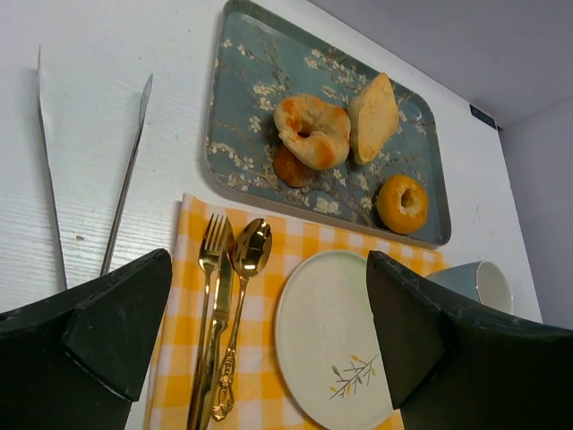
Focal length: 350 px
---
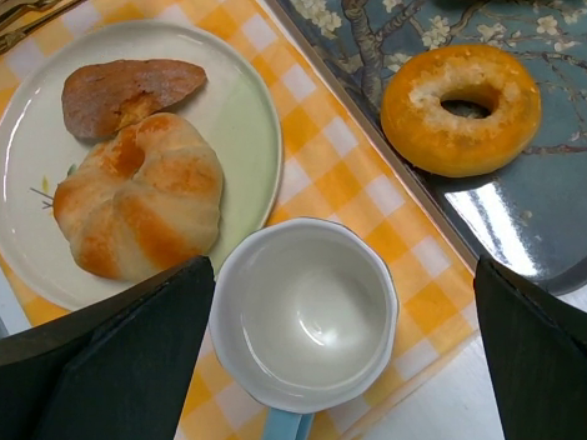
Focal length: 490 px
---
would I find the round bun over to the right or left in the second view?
left

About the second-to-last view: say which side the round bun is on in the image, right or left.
right

